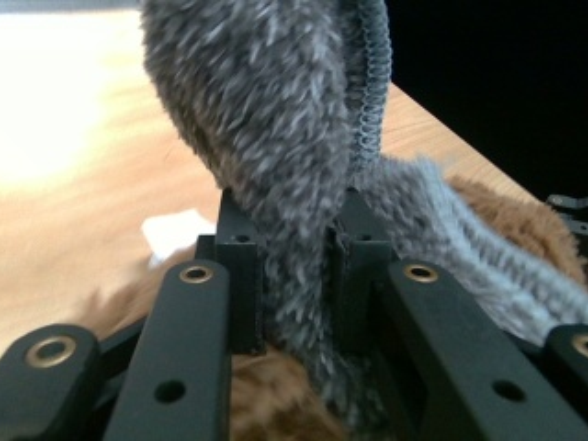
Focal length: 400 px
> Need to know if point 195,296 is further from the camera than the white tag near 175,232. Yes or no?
No.
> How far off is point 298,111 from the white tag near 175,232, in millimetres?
Measured in 3D, the distance from the white tag near 175,232 to point 298,111 is 200 mm.
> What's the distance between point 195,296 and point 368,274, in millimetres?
Point 195,296 and point 368,274 are 37 mm apart.
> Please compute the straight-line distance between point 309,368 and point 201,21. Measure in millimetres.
The distance from point 309,368 to point 201,21 is 83 mm.
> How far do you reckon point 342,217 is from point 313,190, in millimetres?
The segment joining point 342,217 and point 313,190 has a length of 9 mm.
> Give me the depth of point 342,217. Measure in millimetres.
From where the picture was taken, point 342,217 is about 94 mm away.
